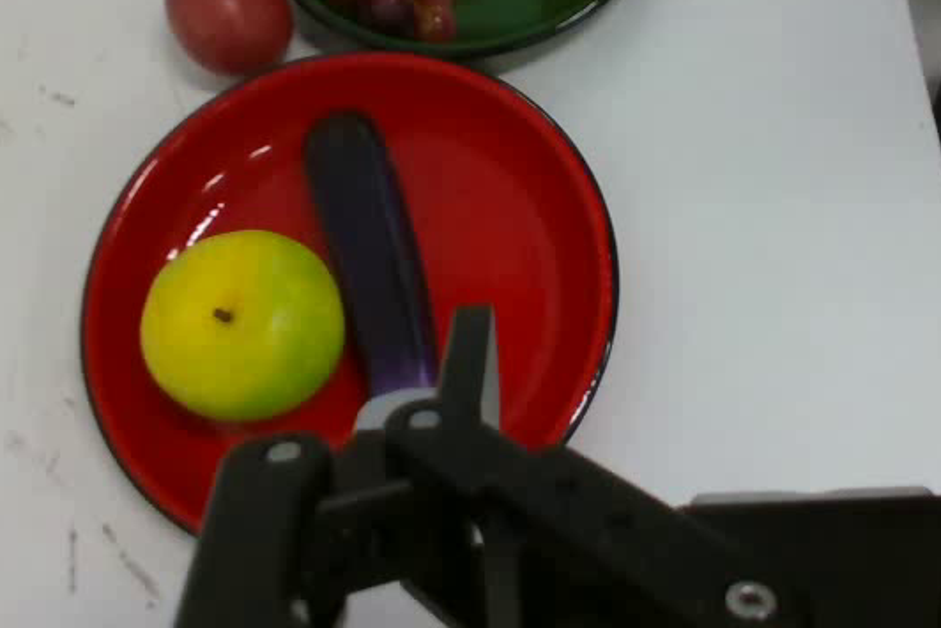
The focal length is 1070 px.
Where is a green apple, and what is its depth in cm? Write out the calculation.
Location: (241, 322)
Edge pixels: (140, 328), (344, 328)
Span in the image = 344 - 140 = 204 px
True span ≈ 8.1 cm
Depth = focal length · true span / span in the image = 1070 · 8.1 / 204 = 42.5 cm
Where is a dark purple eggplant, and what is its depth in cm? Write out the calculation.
Location: (365, 229)
Edge pixels: (329, 264), (416, 240)
Span in the image = √((416 - 329)² + (264 - 240)²) = 90 px
True span ≈ 3.9 cm
Depth = focal length · true span / span in the image = 1070 · 3.9 / 90 = 46.4 cm
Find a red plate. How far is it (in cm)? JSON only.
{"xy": [540, 241], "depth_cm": 49.0}
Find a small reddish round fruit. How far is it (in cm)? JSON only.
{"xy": [227, 9], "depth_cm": 50.9}
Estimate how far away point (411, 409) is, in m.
0.136
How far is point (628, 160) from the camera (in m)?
0.513
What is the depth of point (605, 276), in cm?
45.6
